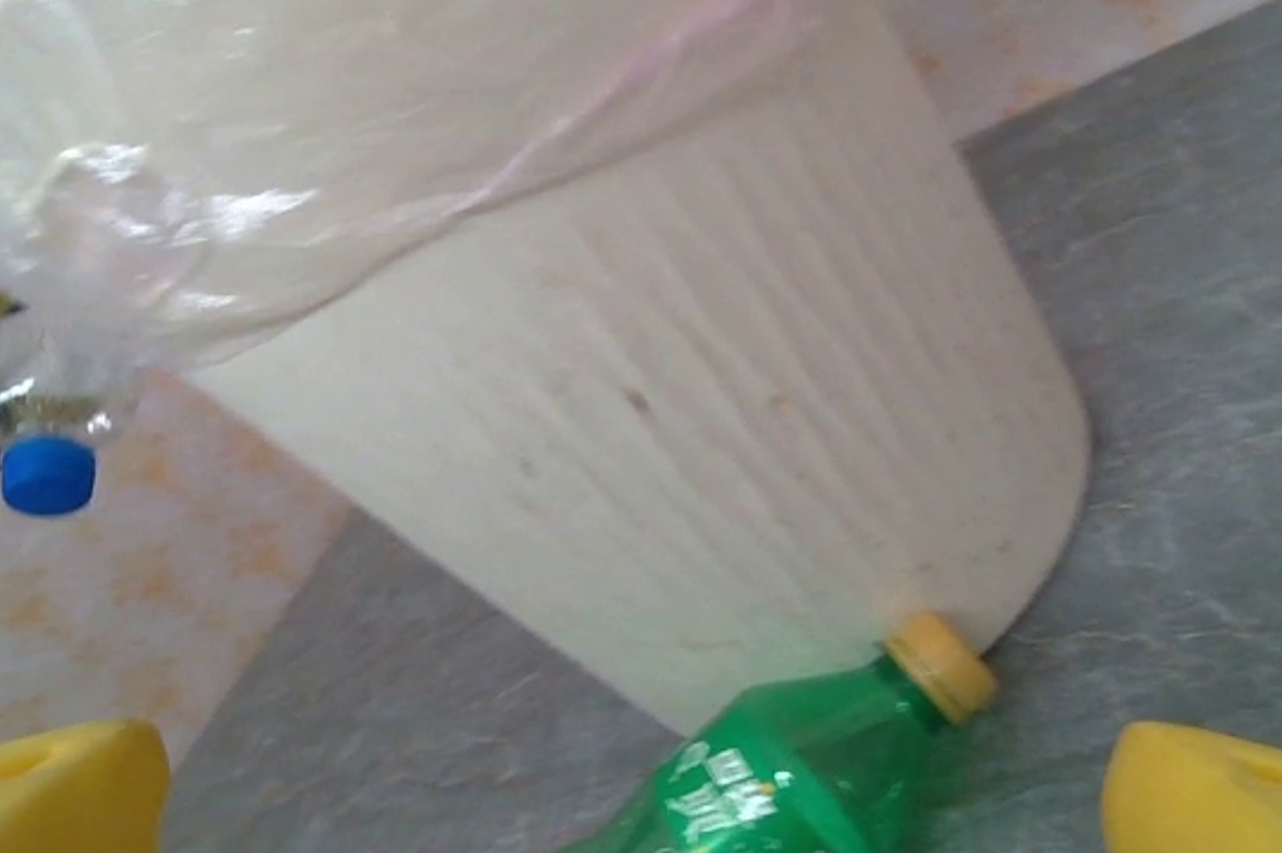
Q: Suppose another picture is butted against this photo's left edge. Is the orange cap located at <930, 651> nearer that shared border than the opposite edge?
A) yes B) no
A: B
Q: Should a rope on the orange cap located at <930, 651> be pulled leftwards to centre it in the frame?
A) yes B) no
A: A
